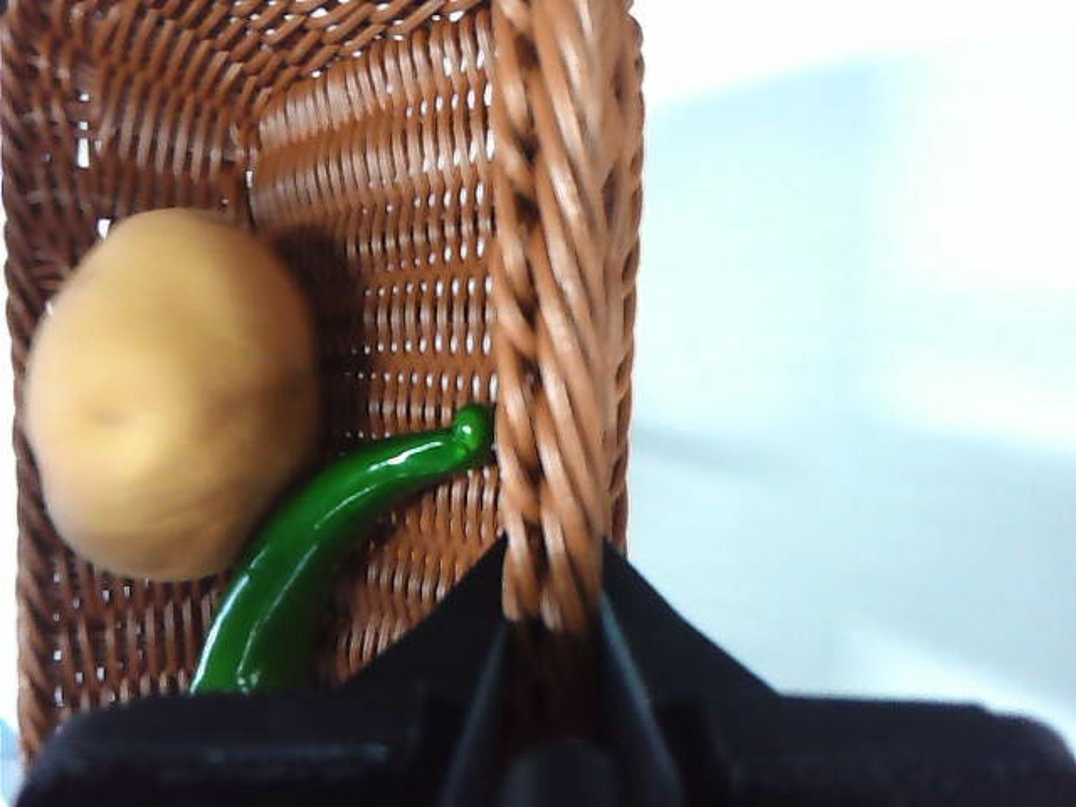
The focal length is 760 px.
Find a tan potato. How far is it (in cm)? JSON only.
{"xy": [174, 379], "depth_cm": 16.7}
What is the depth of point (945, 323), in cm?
25.7
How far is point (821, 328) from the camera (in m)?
0.278
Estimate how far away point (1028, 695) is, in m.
0.218
